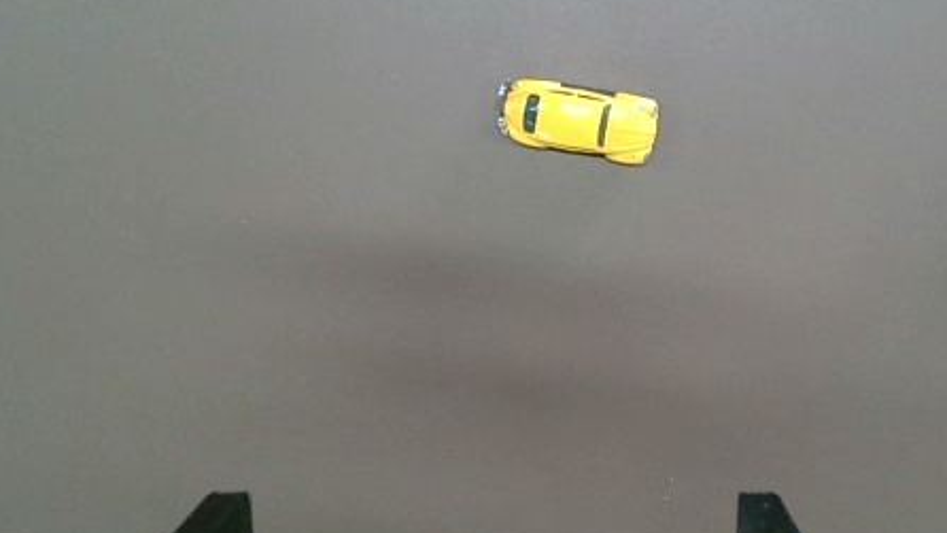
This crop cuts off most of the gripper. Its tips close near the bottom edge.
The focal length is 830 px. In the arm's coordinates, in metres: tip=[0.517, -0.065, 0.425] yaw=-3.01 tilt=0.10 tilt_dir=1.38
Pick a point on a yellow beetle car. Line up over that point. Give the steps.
Yellow beetle car: at (540, 113)
Spot straight below the gripper: (554, 175)
Gap right in the image ≈ -0.008 m
Gap up in the image ≈ 0.046 m
Image right, in the arm's axes = (cos(yaw), sin(yaw)) = (cos(-3.01), sin(-3.01)) = (-0.991, -0.131)
Image up, in the arm's axes = (-sin(yaw), cos(yaw)) = (0.131, -0.991)
Move = gap right × image right + gap up × image up = -0.008 × (-0.991, -0.131) + 0.046 × (0.131, -0.991) = (0.014, -0.045) m
Goal = tip + move = (0.517, -0.065) + (0.014, -0.045) = (0.531, -0.110) m
Distance to move = √(0.014² + (-0.045)²) = 0.047 m
Lined up already (within 0.02 m)? 0.047 ≥ 0.02, so no
